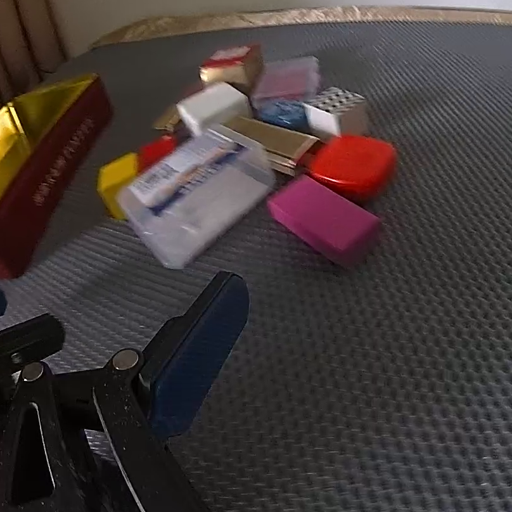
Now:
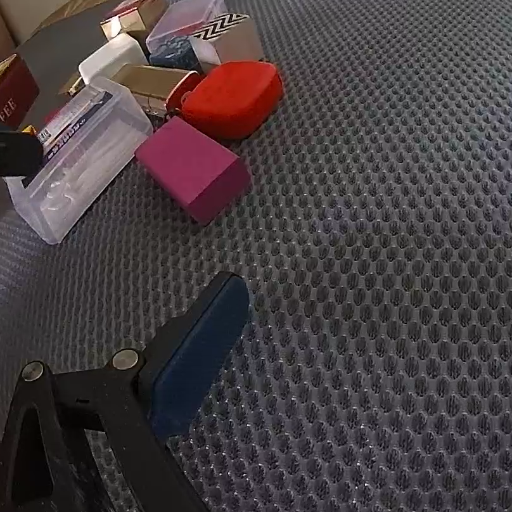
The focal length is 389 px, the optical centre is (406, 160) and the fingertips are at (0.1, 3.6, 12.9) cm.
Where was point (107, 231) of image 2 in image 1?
[236, 264]
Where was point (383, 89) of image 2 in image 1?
[476, 173]
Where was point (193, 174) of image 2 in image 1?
[336, 228]
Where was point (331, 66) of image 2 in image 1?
[428, 146]
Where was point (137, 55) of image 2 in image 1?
[244, 108]
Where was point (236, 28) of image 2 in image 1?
[355, 107]
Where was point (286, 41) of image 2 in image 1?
[384, 118]
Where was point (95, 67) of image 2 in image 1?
[203, 112]
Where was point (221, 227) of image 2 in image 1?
[361, 272]
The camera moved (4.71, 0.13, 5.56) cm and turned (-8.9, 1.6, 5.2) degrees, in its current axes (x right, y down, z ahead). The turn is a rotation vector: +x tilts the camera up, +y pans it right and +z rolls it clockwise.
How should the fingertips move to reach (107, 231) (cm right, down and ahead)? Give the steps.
In image 1: (236, 264)
Lens distortion: too large to triangulate
Estimated depth ~ 14.0 cm
Right of the camera ~ -14.0 cm
Down from the camera ~ 3.3 cm
Offset = (right, down, depth) - fingertips = (-14.0, 3.3, 14.0) - (0.1, 3.6, 12.9) = (-14.1, -0.3, 1.1) cm
Would the fingertips close on that exact spot? no
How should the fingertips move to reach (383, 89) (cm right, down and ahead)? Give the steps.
In image 1: (476, 173)
Lens distortion: small
With the camera's turn undone = (476, 173) rotated by (8.9, -1.6, -5.2) degrees = (463, 107)
Shift in x = 463 - 383 = 80 px
Pixels from centre = 463 - 406 = 57 px
Depth = (focal length * move right - pixels from centre * move ahead) / shift = (389 * 4.71 - 57 * 5.56) / 80 = (1832.19 - 316.92) / 80 = 1515.27 / 80 = 18.9 cm
Right of the camera = (x - centre x) * depth / focal length = (383 - 406) * 18.9 / 389 = -1.1 cm
Down from the camera = (y - centre y) * depth / focal length = (89 - 160) * 18.9 / 389 = -3.4 cm
Offset = (right, down, depth) - fingertips = (-1.1, -3.4, 18.9) - (0.1, 3.6, 12.9) = (-1.2, -7.0, 6.0) cm
Would the fingertips close on that exact spot? no
